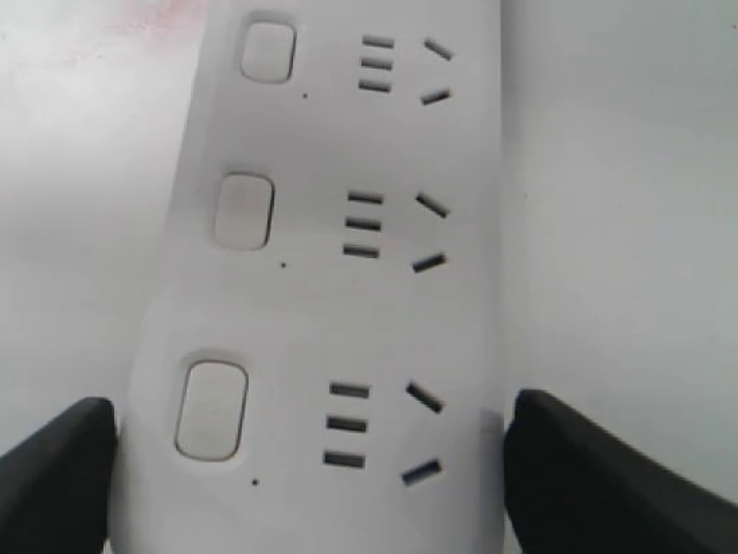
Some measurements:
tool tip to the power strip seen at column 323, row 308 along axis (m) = 0.010
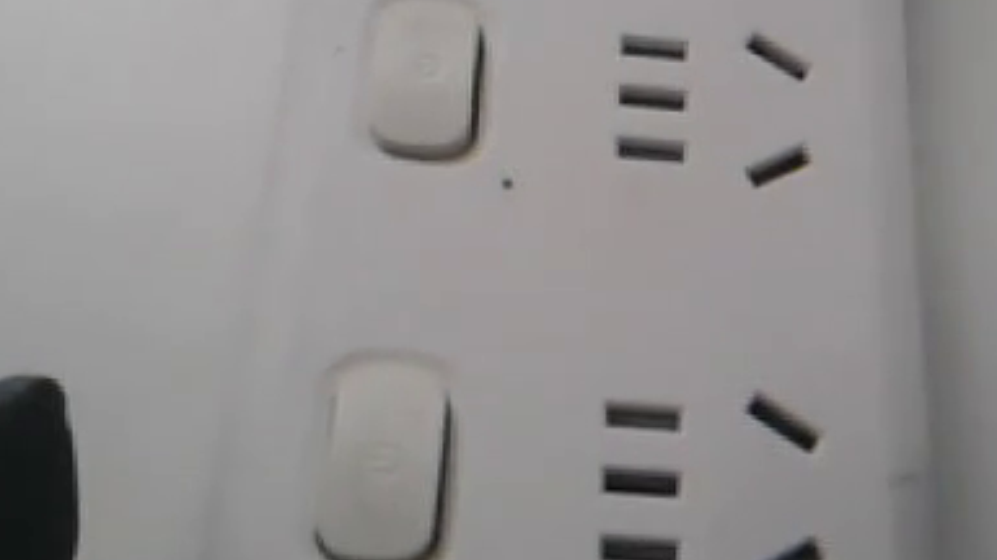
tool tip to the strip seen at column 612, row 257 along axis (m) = 0.018
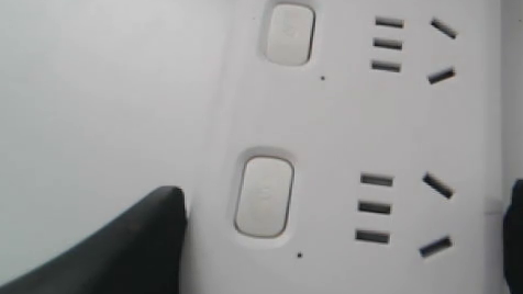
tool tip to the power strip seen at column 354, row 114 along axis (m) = 0.008
